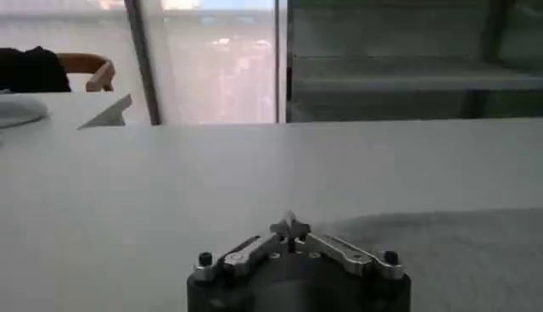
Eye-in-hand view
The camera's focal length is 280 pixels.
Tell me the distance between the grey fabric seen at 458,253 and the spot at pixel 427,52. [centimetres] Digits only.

132.0

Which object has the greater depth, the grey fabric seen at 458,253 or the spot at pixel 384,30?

spot at pixel 384,30

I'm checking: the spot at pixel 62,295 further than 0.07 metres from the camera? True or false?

True.

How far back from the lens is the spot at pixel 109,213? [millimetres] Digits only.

242

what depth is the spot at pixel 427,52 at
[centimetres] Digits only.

125.6

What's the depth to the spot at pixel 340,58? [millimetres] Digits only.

1229

